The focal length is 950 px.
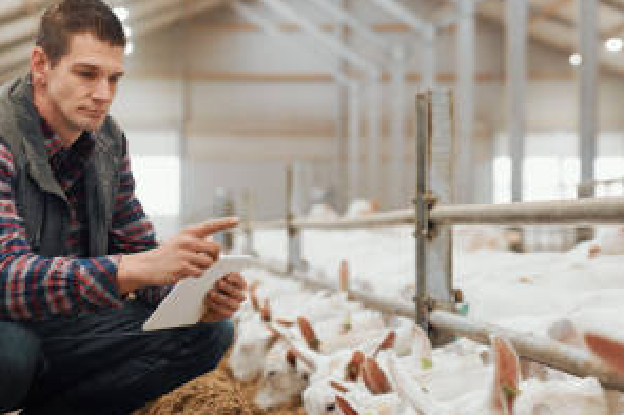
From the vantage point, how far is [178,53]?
2382cm

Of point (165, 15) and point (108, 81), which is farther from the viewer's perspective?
point (165, 15)

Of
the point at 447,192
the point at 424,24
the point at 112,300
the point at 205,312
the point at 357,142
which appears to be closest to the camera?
the point at 112,300

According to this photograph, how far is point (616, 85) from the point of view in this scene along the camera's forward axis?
2351 centimetres

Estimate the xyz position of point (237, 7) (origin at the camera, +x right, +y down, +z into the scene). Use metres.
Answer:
(-1.87, -4.96, 23.90)

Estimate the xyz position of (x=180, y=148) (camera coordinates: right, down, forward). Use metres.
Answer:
(-3.26, -1.45, 23.57)

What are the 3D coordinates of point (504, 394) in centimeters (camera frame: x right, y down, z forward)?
(44, 43, 219)

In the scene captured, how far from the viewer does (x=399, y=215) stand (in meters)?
4.01

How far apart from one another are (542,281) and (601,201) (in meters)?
2.87

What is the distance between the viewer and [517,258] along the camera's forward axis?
6.27m

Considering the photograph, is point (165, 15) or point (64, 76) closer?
point (64, 76)

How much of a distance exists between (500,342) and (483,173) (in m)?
21.2

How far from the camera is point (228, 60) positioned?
78.8 ft

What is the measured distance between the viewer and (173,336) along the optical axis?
2773 mm

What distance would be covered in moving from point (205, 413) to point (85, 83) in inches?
52.3

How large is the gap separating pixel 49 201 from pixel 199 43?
2182 centimetres

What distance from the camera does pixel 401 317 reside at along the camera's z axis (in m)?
3.96

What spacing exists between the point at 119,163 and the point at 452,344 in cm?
125

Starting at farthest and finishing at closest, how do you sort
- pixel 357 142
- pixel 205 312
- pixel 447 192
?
pixel 357 142, pixel 447 192, pixel 205 312

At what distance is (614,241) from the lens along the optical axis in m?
6.22

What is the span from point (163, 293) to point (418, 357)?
2.76ft

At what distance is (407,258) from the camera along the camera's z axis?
7104mm
